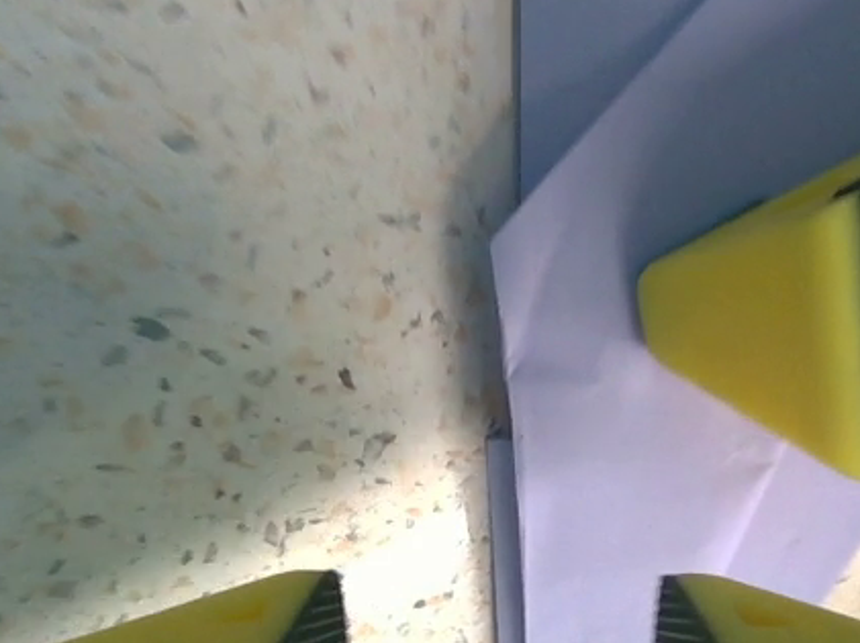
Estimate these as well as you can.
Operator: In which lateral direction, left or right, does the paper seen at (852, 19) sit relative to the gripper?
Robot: right
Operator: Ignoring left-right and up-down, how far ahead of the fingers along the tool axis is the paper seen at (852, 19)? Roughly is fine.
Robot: 4 inches
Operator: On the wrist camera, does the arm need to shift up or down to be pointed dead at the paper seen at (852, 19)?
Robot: up
